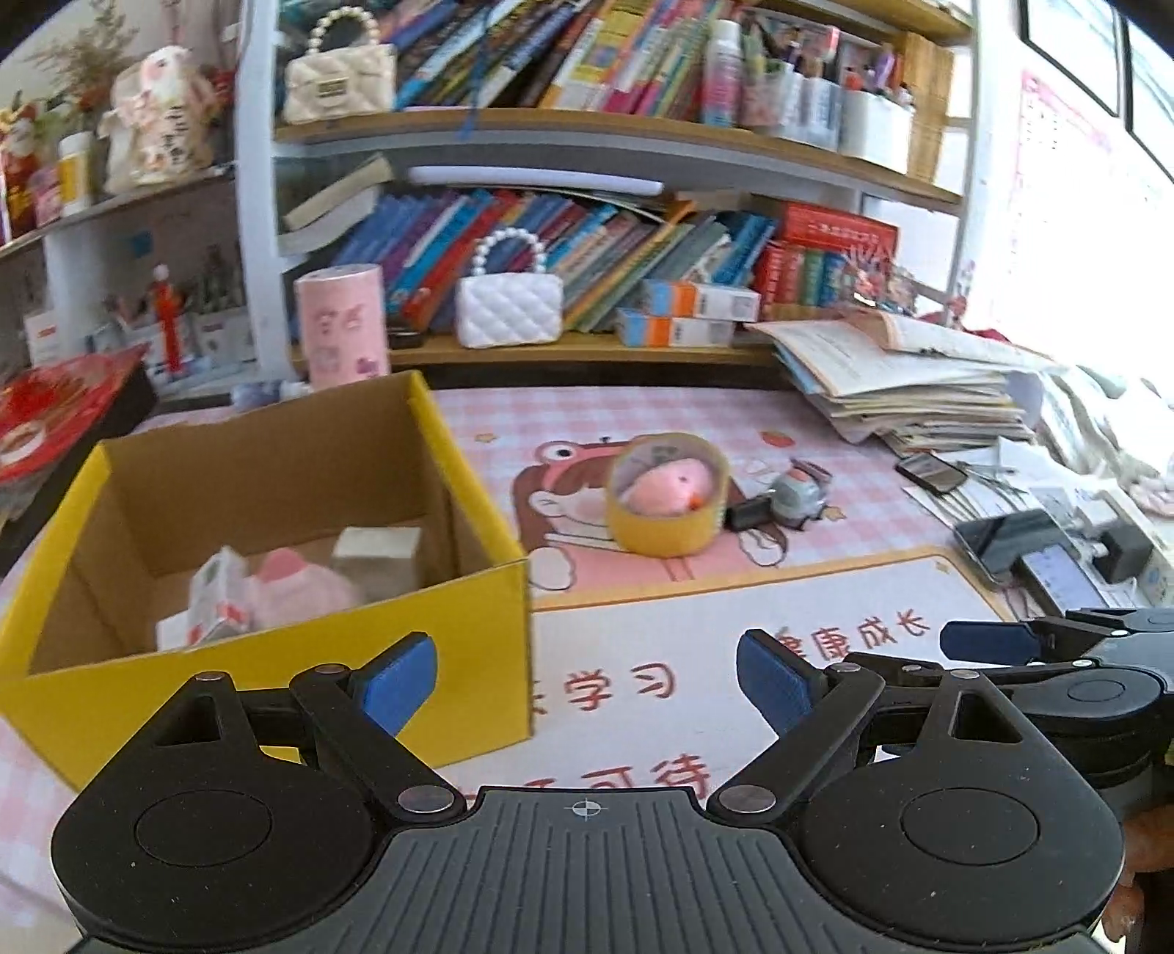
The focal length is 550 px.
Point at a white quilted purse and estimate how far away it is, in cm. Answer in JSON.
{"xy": [499, 310], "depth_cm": 60.4}
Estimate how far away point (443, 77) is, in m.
0.473
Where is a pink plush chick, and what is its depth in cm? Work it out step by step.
Position in the image: (674, 488)
Edges: (659, 465), (675, 516)
Apparent size = √((675 − 659)² + (516 − 465)²) = 53 px
Real size ≈ 3.7 cm
Depth = focal length × real size ÷ apparent size = 550 × 3.7 ÷ 53 = 38.4 cm
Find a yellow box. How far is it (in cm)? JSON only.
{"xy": [299, 472], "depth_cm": 33.8}
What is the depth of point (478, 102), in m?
0.511
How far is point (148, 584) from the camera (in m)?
0.303
